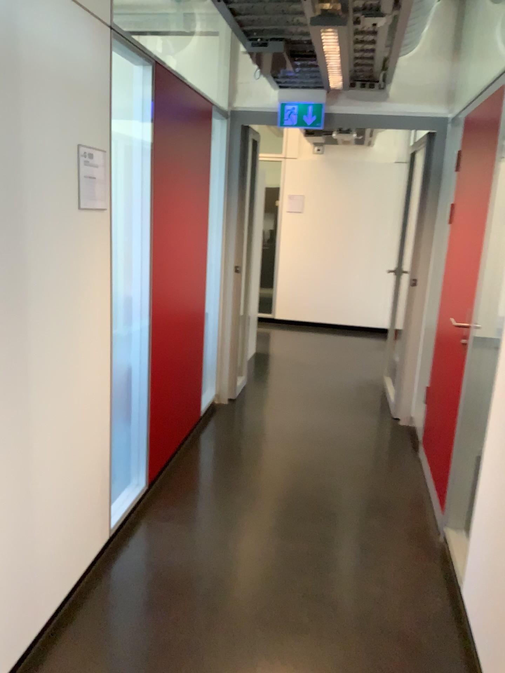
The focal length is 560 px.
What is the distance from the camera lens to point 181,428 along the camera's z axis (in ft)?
11.5

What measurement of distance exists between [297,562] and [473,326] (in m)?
1.33

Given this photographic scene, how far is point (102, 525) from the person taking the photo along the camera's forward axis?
96.1 inches

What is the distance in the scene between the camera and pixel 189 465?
3354 millimetres

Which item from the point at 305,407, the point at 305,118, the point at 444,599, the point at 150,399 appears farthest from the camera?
the point at 305,407

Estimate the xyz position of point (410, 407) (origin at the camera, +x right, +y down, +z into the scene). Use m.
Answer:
(1.11, 0.55, 3.92)

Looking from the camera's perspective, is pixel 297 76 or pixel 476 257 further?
pixel 297 76

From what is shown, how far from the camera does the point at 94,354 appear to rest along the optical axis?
217 cm

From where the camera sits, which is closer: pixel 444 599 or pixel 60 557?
pixel 60 557

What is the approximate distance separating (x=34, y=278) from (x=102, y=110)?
2.48ft

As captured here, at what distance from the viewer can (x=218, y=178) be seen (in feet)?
12.9

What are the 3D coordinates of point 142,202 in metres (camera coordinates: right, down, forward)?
(-0.52, -0.60, 2.66)

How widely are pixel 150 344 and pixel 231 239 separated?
64.1 inches

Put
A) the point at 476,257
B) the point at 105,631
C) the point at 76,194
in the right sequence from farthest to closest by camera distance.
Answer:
the point at 476,257 → the point at 105,631 → the point at 76,194

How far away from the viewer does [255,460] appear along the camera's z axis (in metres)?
3.47

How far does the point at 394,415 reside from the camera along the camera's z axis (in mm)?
4250

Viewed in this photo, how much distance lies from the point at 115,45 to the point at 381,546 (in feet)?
8.22

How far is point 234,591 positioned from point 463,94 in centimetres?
326

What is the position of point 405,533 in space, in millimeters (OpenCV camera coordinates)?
(751, 1001, 2754)

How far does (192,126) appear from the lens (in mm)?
3166

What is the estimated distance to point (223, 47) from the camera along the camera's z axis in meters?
3.90

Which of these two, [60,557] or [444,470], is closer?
[60,557]

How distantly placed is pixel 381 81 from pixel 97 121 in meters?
1.91
